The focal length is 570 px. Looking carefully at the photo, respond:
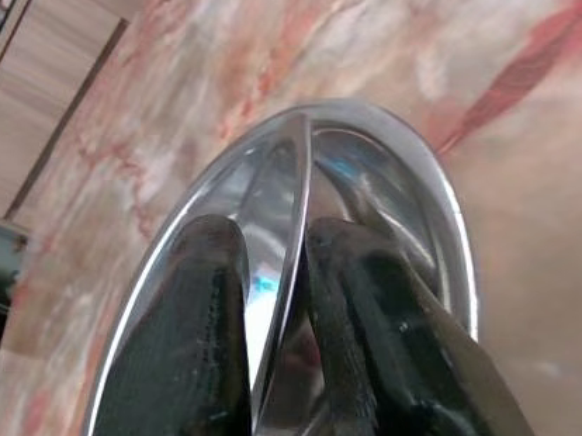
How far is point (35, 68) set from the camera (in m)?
1.069

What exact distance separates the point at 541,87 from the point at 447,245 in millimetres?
77

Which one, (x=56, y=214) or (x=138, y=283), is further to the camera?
(x=56, y=214)

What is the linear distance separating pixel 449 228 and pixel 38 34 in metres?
1.095

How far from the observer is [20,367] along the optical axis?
20.77 inches

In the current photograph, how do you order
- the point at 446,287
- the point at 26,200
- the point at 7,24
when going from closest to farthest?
the point at 446,287, the point at 7,24, the point at 26,200

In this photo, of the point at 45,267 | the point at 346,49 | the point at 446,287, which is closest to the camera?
the point at 446,287

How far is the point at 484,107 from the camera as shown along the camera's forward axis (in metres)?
0.193

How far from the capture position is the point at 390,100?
236 mm

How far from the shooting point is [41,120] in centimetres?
114.0

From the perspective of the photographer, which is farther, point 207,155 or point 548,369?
point 207,155

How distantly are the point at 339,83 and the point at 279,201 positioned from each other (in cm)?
13.5

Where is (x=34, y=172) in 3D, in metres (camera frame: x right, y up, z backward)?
(-0.575, 0.102, -1.215)

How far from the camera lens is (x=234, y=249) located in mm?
85

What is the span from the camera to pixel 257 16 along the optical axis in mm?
408

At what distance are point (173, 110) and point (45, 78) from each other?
746mm

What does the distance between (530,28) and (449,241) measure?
0.333ft

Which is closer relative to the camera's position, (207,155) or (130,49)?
(207,155)

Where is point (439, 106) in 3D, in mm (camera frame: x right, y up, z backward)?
(53, 41, -211)

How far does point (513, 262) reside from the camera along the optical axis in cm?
15.5

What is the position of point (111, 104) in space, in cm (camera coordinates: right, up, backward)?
(-23.0, 14.5, -70.3)

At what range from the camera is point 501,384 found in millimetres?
69

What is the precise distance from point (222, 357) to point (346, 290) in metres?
0.021
